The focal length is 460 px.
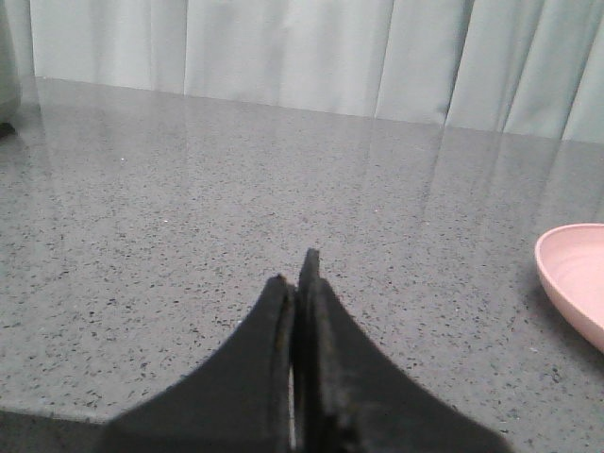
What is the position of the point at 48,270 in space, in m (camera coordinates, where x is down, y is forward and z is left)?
(0.038, 0.274, 0.149)

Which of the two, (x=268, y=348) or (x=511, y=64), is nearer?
(x=268, y=348)

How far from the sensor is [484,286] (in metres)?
0.305

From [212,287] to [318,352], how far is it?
197 millimetres

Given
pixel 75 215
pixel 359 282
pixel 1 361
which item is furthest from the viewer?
pixel 75 215

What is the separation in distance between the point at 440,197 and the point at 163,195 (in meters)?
0.259

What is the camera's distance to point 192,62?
2.476 ft

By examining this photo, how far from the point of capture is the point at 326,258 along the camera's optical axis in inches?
12.57

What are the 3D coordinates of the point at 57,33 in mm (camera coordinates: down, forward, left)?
(-279, 757, 398)

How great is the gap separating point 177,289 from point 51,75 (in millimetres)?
678

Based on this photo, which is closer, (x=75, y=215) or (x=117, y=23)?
(x=75, y=215)

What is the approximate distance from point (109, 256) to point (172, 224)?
5.8 cm

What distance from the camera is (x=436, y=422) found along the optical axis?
61mm

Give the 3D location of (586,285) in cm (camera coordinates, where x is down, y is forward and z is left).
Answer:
(5.3, 31.2, -18.9)

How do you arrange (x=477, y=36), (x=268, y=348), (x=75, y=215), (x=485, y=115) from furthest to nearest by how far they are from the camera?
(x=485, y=115) > (x=477, y=36) > (x=75, y=215) > (x=268, y=348)

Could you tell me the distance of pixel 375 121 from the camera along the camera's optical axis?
740 mm

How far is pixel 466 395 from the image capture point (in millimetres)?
215

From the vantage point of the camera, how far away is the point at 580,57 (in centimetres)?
72.5

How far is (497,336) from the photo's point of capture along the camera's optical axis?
0.845 feet

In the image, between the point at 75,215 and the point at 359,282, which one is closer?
the point at 359,282

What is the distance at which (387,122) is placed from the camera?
2.432 ft

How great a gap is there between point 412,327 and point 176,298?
134mm

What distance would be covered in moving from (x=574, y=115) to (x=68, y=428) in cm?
81.1
